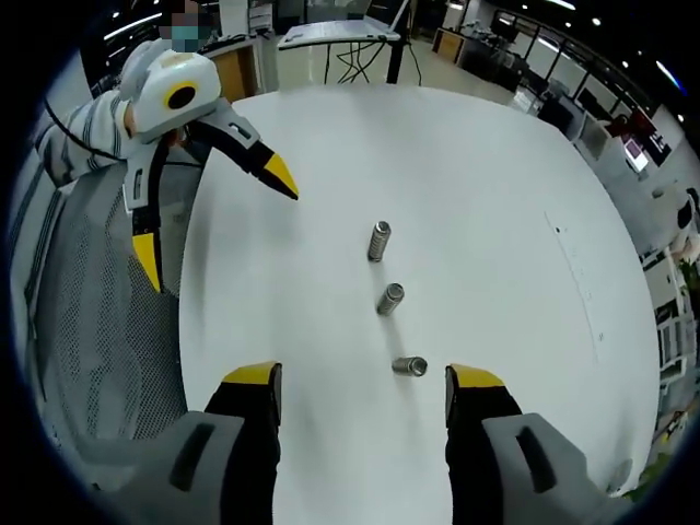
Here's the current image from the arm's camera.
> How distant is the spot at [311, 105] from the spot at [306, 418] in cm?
51.7 centimeters
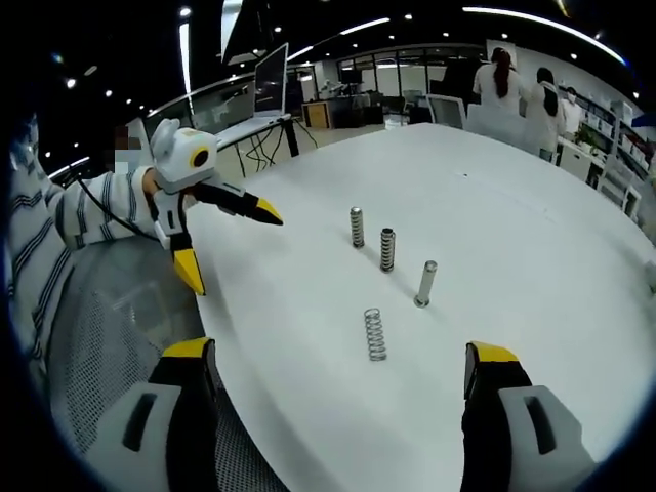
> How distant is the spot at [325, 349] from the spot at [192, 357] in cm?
14.3 centimeters
